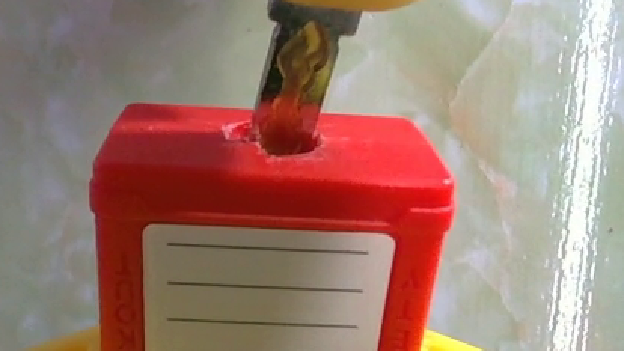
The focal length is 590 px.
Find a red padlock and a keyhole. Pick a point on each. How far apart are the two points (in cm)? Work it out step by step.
Red padlock: pixel (269, 300), depth ≈ 6.4 cm
Keyhole: pixel (284, 133), depth ≈ 6.4 cm
Difference in the image plane ≈ 1.8 cm
Depth difference = 6.4 − 6.4 = 0.0 cm
Total distance = √(difference in the image plane² + depth difference²) = √(1.8² + 0.0²) = 1.8 cm
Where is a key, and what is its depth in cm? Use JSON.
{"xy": [294, 67], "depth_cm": 6.3}
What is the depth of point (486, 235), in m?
0.181
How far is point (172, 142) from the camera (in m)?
0.064
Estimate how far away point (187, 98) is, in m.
0.201
